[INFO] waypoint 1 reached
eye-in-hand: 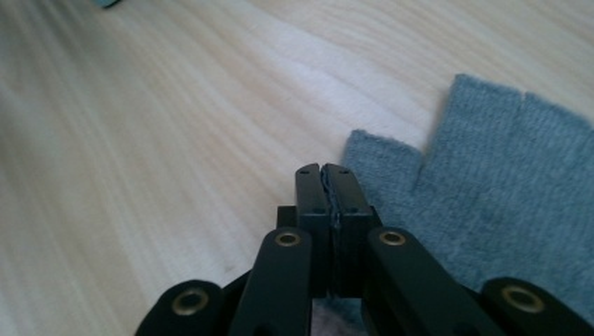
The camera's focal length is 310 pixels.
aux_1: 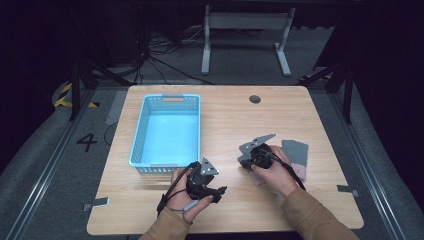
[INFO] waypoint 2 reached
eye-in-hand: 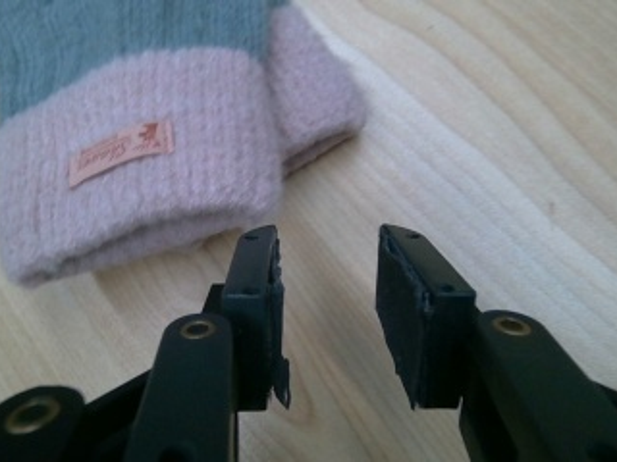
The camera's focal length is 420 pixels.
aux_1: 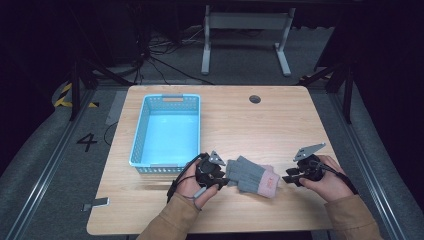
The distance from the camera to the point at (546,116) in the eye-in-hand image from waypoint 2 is 145 mm.
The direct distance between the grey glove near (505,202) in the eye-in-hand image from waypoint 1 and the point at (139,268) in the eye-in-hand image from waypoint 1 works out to 128 mm.
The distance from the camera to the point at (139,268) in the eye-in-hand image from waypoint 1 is 114 mm.
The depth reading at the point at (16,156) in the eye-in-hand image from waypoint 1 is 135 mm.
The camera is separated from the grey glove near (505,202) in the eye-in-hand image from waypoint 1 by 92 mm.
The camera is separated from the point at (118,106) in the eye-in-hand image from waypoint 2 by 112 mm.
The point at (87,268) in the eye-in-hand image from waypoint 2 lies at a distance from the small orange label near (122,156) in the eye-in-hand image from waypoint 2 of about 32 mm.
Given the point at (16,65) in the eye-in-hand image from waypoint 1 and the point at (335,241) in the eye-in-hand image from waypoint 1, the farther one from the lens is the point at (16,65) in the eye-in-hand image from waypoint 1.
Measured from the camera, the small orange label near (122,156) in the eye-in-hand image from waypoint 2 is 106 mm away.
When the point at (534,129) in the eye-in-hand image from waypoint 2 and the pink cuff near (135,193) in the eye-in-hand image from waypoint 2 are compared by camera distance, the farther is the point at (534,129) in the eye-in-hand image from waypoint 2.
